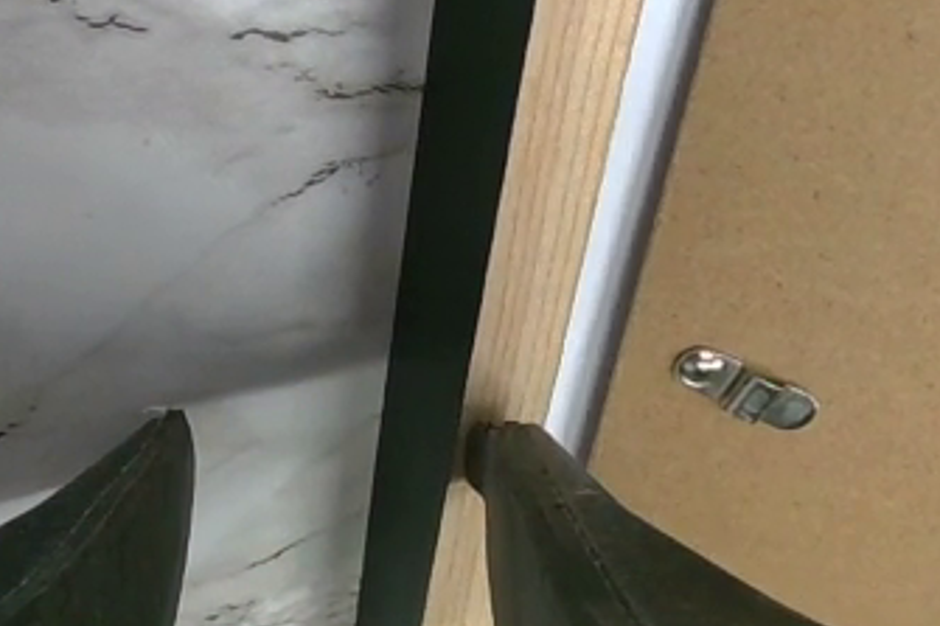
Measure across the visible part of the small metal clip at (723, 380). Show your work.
True size ≈ 2.2 cm
Opposite edges: (676, 359), (809, 420)
Size in pixels = √((809 − 676)² + (420 − 359)²) = 146 px
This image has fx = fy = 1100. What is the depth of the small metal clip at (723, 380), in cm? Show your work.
Depth = focal length × true size ÷ size in pixels = 1100 × 2.2 ÷ 146 = 16.6 cm
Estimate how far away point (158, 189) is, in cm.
13.0
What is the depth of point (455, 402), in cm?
14.9
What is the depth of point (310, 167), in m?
0.138
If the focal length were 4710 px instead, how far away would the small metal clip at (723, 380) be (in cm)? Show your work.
Depth = focal length × true size ÷ size in pixels = 4710 × 2.2 ÷ 146 = 71.0 cm
